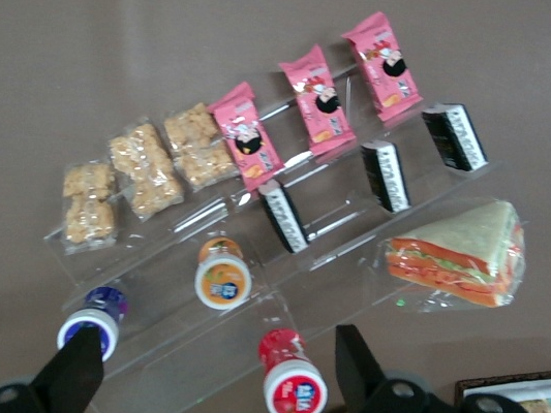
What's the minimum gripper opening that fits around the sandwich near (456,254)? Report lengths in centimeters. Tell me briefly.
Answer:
The sandwich near (456,254) has a width of 11.2 centimeters.
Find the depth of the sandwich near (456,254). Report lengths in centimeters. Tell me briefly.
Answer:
Seen from the camera, the sandwich near (456,254) lies at a depth of 35.6 centimeters.
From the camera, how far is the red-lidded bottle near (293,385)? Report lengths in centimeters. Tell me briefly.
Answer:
From the viewpoint of this photo, the red-lidded bottle near (293,385) is 35.4 centimeters away.
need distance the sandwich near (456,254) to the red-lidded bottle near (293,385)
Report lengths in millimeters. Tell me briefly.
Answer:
The Euclidean distance from the sandwich near (456,254) to the red-lidded bottle near (293,385) measures 188 millimeters.
